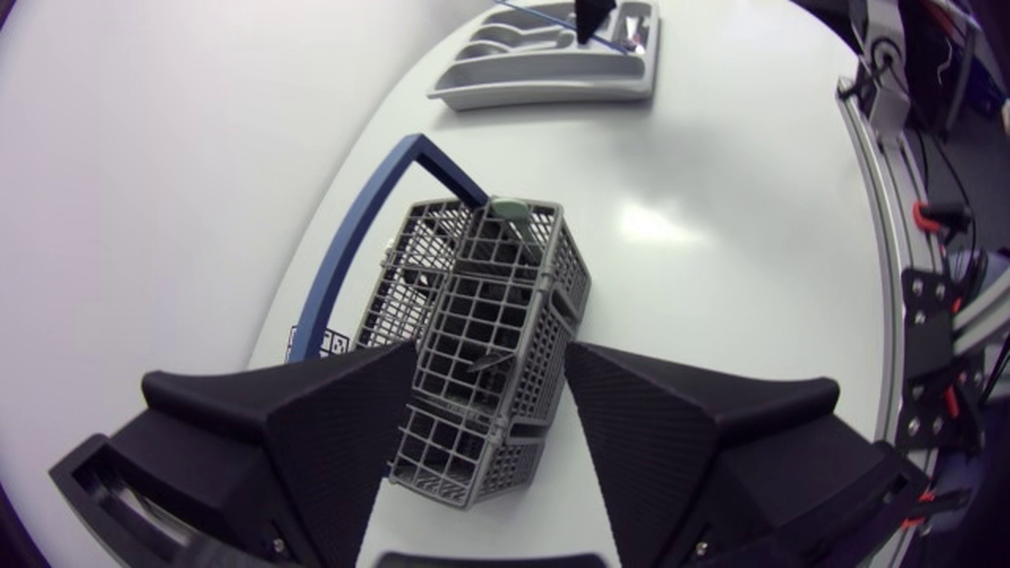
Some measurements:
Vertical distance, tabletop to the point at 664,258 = 0.000 m
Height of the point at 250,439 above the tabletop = 0.295 m
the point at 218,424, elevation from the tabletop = 0.298 m
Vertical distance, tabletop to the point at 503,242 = 0.117 m
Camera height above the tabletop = 0.322 m
